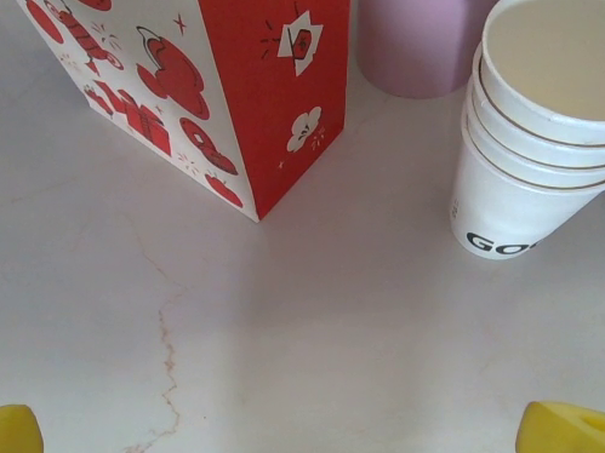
How far off is the surface at (514, 46) from whoever took this picture?
=> Maybe 217 mm.
what is distance between the surface at (501, 340) and the surface at (269, 401)
=> Straight line: 153 mm.
From the camera, how far is the surface at (488, 271)?
=> Roughly 332 mm from the viewpoint.
The surface at (20, 353) or the surface at (441, 78), which one's closer?
=> Going with the surface at (20, 353).
Can you tell if the surface at (501, 340) is more than 490 mm away from the camera?
=> No.
Work out how far the surface at (269, 401) is from the camera's viewpoint.
=> Maybe 302 mm.
What depth would a depth sensor at the camera report for the surface at (553, 265)?
=> Looks like 330 mm.
